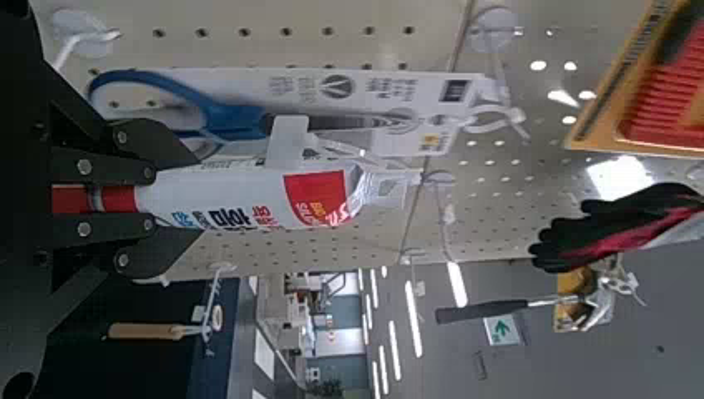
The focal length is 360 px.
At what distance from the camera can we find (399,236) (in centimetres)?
49.8

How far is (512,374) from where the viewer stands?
2.341m

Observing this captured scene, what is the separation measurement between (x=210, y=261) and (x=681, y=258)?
6.013 ft

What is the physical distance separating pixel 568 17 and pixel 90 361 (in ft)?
5.546

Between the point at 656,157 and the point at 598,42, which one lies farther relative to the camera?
the point at 656,157

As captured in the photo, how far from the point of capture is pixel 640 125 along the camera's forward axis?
222 mm

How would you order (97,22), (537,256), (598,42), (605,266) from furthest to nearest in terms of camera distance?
(605,266) > (537,256) > (598,42) > (97,22)

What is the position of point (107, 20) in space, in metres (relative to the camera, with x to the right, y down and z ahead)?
(-0.163, -0.121, 0.235)

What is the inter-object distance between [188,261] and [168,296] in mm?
1122

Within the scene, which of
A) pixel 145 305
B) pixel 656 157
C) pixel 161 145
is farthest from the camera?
pixel 145 305

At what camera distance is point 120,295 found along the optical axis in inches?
55.03

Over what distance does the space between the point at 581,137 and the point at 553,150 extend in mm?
149

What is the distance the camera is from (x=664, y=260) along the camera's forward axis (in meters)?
1.532

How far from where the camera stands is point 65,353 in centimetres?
130.4

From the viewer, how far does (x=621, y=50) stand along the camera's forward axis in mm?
200

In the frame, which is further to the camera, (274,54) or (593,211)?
(593,211)

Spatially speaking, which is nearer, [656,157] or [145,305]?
[656,157]

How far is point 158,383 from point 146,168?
1521 millimetres

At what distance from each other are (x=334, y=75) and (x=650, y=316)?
6.500 feet

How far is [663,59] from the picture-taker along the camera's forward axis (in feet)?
0.650

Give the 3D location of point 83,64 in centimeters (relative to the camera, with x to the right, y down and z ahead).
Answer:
(-19.5, -10.1, 25.8)

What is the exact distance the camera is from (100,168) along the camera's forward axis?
3.68 inches

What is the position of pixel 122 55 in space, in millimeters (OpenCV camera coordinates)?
(-166, -106, 255)
